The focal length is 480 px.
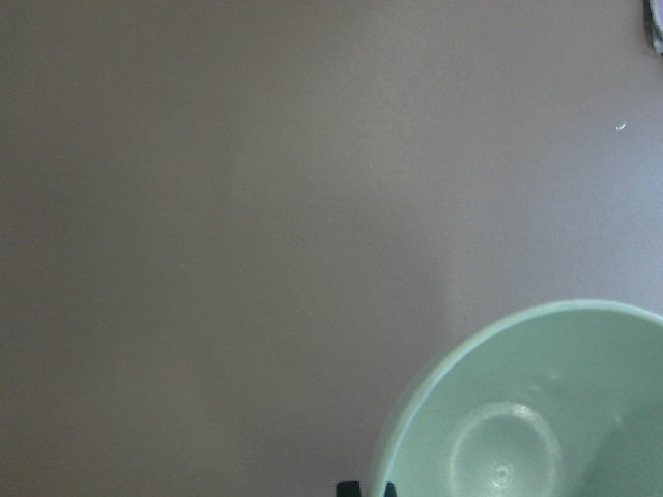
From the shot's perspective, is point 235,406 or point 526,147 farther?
point 526,147

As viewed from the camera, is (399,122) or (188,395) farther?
(399,122)

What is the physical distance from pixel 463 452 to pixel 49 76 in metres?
0.264

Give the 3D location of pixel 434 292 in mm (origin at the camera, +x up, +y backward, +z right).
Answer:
(-23, -268, 57)

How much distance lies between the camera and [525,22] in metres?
0.323

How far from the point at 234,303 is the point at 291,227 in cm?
4.9

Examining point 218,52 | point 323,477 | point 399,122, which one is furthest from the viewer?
point 399,122

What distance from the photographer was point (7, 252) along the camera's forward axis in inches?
8.34

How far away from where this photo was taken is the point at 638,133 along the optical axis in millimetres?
335

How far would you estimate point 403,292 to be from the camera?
10.35 inches

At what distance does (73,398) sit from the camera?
209 mm

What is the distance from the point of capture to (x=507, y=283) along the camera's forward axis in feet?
0.928

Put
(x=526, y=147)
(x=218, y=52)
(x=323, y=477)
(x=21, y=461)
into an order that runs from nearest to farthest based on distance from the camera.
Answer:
(x=21, y=461)
(x=323, y=477)
(x=218, y=52)
(x=526, y=147)

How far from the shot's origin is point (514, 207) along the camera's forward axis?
0.294 m

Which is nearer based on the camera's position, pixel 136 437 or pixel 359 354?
pixel 136 437

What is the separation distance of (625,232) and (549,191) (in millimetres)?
62

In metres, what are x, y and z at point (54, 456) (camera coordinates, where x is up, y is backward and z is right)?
(-0.087, -0.203, -0.118)

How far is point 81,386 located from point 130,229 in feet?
0.241

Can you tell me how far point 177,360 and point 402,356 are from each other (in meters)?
0.114

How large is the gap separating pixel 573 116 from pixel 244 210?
22.9cm

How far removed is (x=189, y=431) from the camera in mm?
220

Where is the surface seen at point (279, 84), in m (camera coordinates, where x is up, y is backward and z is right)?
(0.091, -0.263, -0.029)

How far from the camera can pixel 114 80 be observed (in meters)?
0.238
